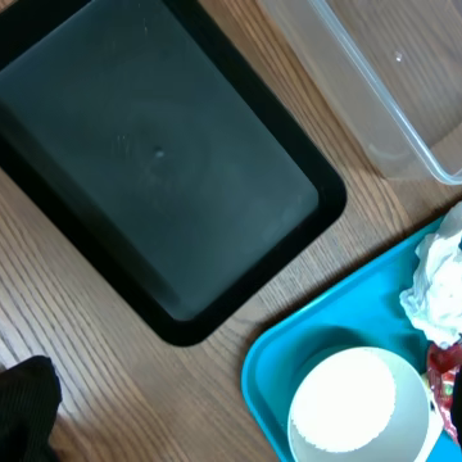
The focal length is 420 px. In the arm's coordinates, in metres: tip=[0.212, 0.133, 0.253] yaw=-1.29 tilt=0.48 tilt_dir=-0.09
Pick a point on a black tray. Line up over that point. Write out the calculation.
Black tray: pixel (188, 213)
Spot straight below the gripper: (198, 267)
Offset right in the image: about -0.009 m
Offset up in the image: about 0.045 m
Image right, in the arm's axes = (cos(yaw), sin(yaw)) = (cos(-1.29), sin(-1.29)) = (0.277, -0.961)
Image up, in the arm's axes = (-sin(yaw), cos(yaw)) = (0.961, 0.277)
Move = offset right * image right + offset up * image up = -0.009 * (0.277, -0.961) + 0.045 * (0.961, 0.277) = (0.041, 0.021) m
New position = tip + move = (0.212, 0.133) + (0.041, 0.021) = (0.253, 0.154) m
Length of the move = sqrt(0.041^2 + 0.021^2) = 0.046 m
Lined up to begin with (within 0.02 m)? 0.046 >= 0.02, so no
